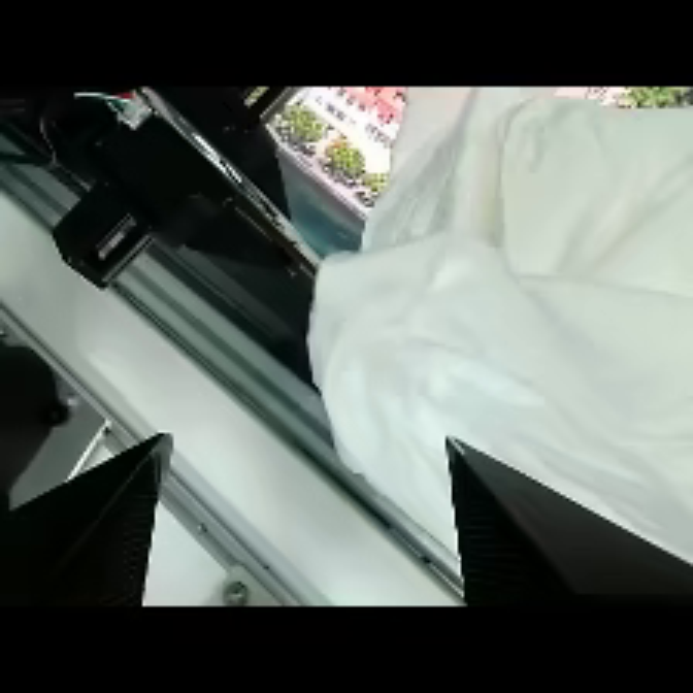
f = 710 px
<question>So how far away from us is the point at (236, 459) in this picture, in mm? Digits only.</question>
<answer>538</answer>
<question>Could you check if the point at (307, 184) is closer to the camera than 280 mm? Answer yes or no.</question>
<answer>no</answer>
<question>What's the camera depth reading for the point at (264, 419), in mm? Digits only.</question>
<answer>529</answer>
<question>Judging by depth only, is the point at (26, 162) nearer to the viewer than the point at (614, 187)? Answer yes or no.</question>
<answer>no</answer>
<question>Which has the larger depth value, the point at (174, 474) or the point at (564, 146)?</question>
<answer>point at (174, 474)</answer>
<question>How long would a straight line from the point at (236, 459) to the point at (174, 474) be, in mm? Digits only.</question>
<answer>57</answer>
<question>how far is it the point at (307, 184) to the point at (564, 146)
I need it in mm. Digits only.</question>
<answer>185</answer>
